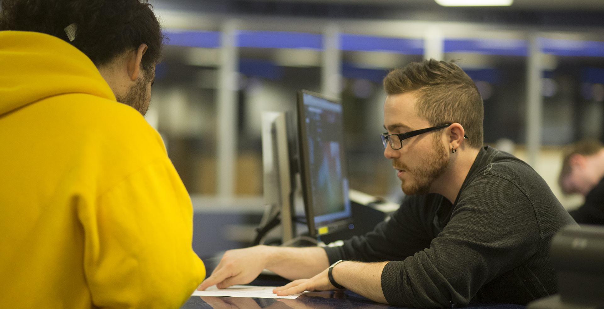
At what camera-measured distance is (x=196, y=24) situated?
504cm

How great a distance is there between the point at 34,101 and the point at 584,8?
585 centimetres

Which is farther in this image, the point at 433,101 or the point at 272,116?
the point at 272,116

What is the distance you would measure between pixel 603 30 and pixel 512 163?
17.0 ft

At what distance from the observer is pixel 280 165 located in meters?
1.64

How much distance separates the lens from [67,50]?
78cm

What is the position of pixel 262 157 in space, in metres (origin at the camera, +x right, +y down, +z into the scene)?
(-0.15, 0.01, 1.67)

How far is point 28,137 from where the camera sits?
2.30ft

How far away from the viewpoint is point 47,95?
2.40 feet

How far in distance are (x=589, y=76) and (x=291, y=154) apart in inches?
209

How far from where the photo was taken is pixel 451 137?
1255 mm

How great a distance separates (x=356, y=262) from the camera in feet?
3.84

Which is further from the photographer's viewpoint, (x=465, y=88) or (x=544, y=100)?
(x=544, y=100)

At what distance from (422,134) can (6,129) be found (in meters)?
0.98

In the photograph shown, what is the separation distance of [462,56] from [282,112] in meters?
4.22

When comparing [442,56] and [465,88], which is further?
[442,56]

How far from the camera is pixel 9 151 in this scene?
0.70m

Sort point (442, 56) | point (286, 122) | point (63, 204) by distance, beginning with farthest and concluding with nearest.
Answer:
1. point (442, 56)
2. point (286, 122)
3. point (63, 204)

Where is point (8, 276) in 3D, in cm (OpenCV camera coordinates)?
(-45, 19, 68)

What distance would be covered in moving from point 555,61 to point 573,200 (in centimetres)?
167

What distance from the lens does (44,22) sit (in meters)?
0.82

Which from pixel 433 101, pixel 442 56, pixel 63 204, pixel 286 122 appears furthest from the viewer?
pixel 442 56

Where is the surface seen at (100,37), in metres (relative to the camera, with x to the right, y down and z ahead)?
(-0.38, -0.22, 0.84)
